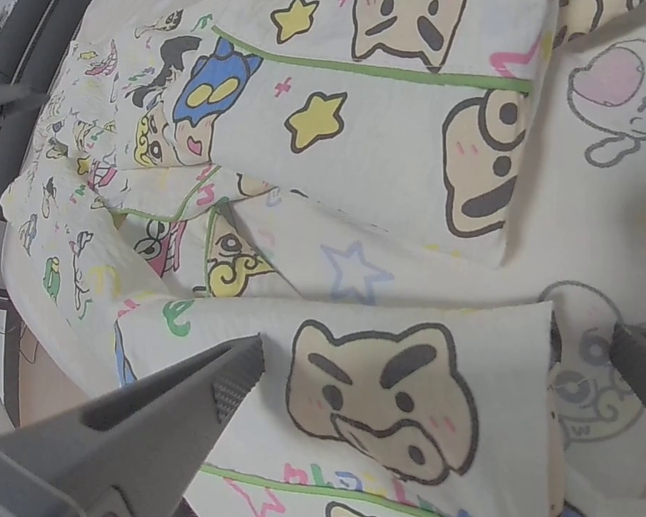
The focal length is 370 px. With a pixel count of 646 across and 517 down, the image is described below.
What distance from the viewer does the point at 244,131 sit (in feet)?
0.445

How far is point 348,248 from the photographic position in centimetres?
12.9

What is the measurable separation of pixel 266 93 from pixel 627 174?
0.410ft

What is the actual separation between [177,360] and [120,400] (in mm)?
56

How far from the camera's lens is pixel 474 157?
3.16 inches

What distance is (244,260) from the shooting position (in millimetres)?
149

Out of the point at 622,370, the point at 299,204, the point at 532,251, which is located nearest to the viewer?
the point at 622,370

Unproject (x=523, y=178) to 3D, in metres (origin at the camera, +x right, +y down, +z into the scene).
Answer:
(0.058, -0.021, 0.095)

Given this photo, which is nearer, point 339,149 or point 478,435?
point 478,435

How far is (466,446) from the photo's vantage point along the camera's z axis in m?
0.077

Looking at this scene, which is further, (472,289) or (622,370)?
(472,289)

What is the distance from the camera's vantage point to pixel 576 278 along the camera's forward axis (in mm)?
85

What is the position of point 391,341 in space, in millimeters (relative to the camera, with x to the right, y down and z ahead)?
(15, 19, 85)

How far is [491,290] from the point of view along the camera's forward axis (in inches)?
3.90

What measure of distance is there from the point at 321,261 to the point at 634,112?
0.114 meters

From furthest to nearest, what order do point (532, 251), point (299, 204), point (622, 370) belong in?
point (299, 204) → point (532, 251) → point (622, 370)

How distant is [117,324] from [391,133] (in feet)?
0.406

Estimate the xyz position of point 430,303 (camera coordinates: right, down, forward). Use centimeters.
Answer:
(3.1, 1.4, 11.0)

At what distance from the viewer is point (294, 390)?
0.326 feet

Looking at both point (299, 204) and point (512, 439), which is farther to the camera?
point (299, 204)

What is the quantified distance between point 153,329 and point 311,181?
75 millimetres

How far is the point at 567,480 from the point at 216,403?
8.9cm

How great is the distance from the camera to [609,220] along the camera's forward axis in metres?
0.079
